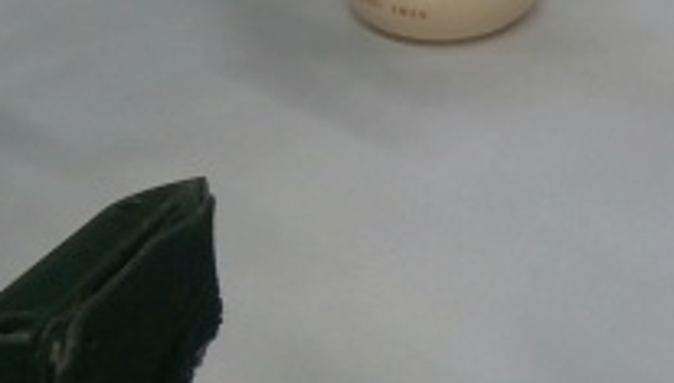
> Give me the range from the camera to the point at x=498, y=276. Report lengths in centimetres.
23.2 cm
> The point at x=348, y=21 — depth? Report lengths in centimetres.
37.7 cm
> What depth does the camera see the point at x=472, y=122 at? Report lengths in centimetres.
29.7 cm
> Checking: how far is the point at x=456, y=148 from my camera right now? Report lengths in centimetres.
28.6 cm
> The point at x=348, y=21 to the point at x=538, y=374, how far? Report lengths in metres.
0.231 m
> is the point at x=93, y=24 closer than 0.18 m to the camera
no
